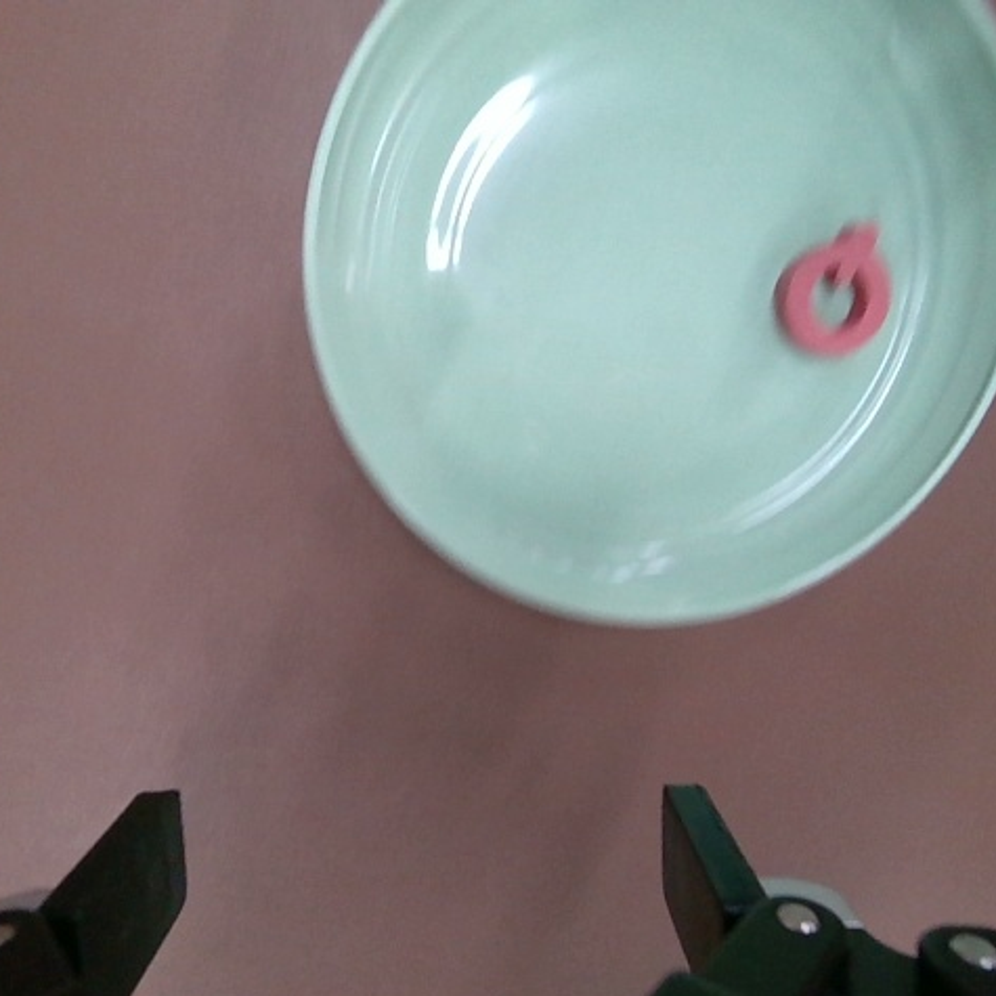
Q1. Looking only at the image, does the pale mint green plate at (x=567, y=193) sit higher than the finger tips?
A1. yes

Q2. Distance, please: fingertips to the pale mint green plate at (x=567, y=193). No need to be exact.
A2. approx. 0.17 m

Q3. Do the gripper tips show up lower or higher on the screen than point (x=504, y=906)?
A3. higher

